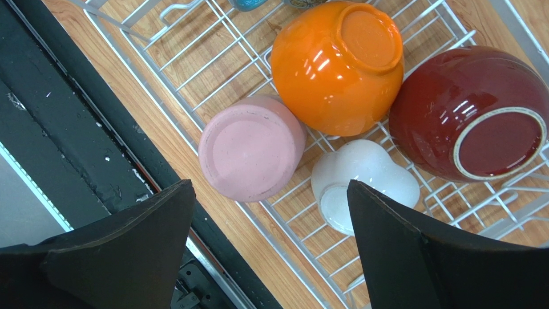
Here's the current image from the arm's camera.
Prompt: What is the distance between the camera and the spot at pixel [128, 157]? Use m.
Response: ~0.360 meters.

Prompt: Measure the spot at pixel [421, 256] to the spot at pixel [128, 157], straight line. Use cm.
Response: ~36.3 centimeters.

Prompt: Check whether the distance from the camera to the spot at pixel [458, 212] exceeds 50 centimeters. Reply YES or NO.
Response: NO.

